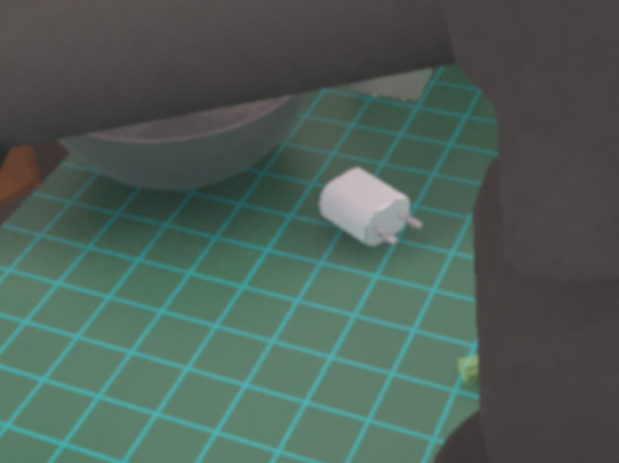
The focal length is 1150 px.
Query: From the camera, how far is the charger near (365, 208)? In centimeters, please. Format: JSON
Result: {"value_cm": 63.0}
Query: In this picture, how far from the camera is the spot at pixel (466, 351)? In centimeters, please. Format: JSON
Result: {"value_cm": 57.6}
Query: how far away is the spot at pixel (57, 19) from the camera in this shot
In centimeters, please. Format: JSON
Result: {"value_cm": 36.9}
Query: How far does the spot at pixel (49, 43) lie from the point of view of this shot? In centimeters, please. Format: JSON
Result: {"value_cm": 37.5}
